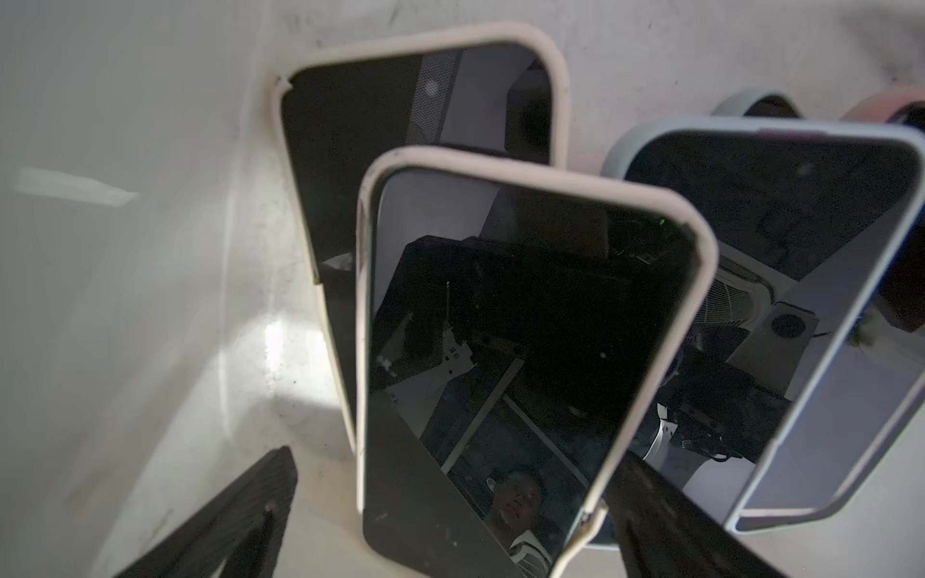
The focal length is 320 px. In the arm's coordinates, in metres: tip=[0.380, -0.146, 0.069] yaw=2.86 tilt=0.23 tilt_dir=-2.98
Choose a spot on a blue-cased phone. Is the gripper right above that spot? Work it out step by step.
Blue-cased phone: pixel (776, 239)
Where the gripper would land: (449, 441)
Error right in the image: about 0.079 m
Error up in the image: about 0.061 m
Image right, in the arm's axes = (cos(yaw), sin(yaw)) = (cos(2.86), sin(2.86)) = (-0.961, 0.278)
Image up, in the arm's axes = (-sin(yaw), cos(yaw)) = (-0.278, -0.961)
Move = error right * image right + error up * image up = 0.079 * (-0.961, 0.278) + 0.061 * (-0.278, -0.961) = (-0.093, -0.037) m
Goal = tip + move = (0.380, -0.146) + (-0.093, -0.037) = (0.287, -0.183) m
Distance to move = sqrt((-0.093)^2 + (-0.037)^2) = 0.100 m
Lined up (within 0.02 m)? 0.100 >= 0.02, so no
